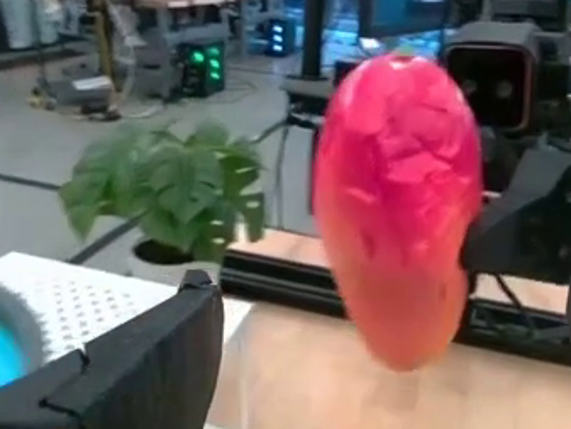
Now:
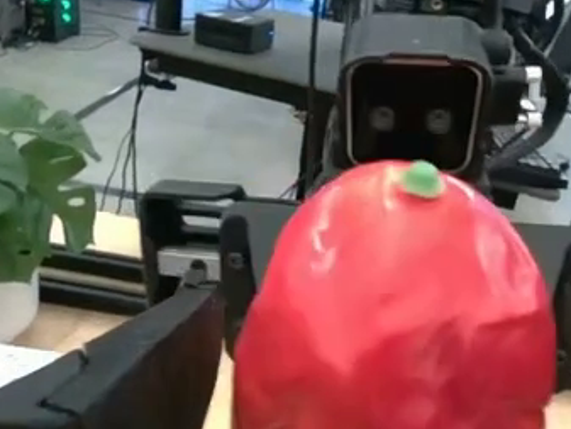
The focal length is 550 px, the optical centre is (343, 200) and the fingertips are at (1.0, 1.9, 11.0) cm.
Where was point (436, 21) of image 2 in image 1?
[508, 25]
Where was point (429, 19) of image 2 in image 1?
[503, 24]
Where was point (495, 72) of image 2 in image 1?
[545, 57]
